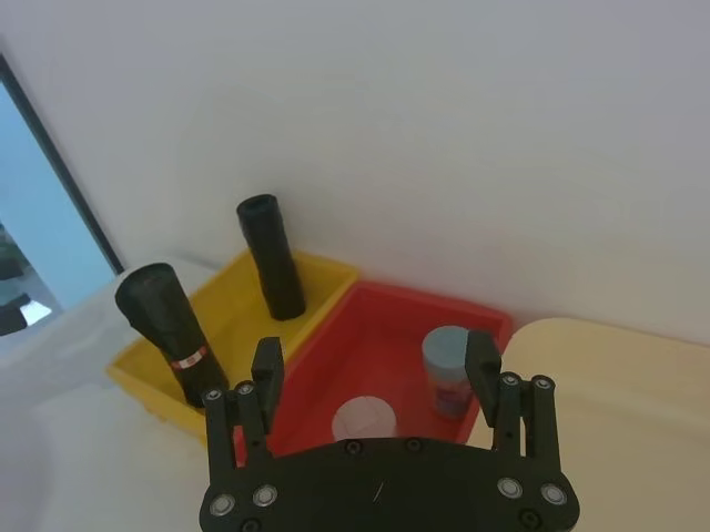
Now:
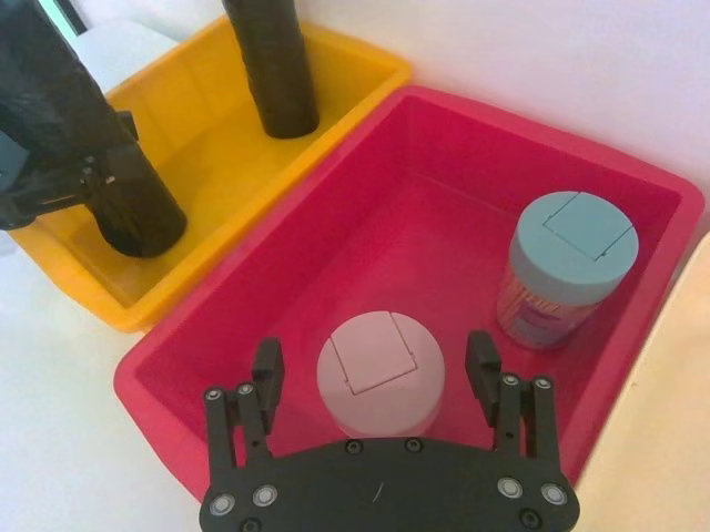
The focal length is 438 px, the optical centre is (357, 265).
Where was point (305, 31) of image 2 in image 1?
[294, 257]
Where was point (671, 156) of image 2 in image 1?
[497, 302]
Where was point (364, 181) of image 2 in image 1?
[340, 338]
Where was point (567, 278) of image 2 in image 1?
[447, 366]
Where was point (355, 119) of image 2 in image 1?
[331, 304]
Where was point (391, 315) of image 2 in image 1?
[365, 397]
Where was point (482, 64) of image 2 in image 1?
[395, 267]
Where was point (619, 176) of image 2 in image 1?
[473, 316]
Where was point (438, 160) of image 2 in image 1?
[382, 320]
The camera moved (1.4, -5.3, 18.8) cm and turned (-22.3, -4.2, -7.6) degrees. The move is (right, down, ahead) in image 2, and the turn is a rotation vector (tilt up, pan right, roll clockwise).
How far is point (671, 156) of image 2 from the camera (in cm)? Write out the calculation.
Same point in image 1: (497, 302)
Lens distortion: small
Without the rotation = (497, 302) rotated by (22.3, 4.2, 7.6) degrees = (545, 149)
Parallax in x = 545 - 671 = -126 px
Pixels from centre = 545 - 357 = 188 px
Depth = (focal length * move right - pixels from centre * move ahead) / parallax = (438 * 1.4 - 188 * 18.8) / (-126) = (613.2 - 3534.4) / (-126) = -2921.2 / (-126) = 23.2 cm
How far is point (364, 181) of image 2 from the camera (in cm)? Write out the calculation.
Same point in image 1: (340, 338)
Lens distortion: small
Without the rotation = (340, 338) rotated by (22.3, 4.2, 7.6) degrees = (374, 165)
Parallax in y = 165 - 181 = -16 px
Pixels from centre = 165 - 265 = -100 px
Depth = (focal length * move down - pixels from centre * move ahead) / parallax = (438 * (-5.3) - (-100) * 18.8) / (-16) = (-2321.4 - (-1880)) / (-16) = -441.4 / (-16) = 27.6 cm
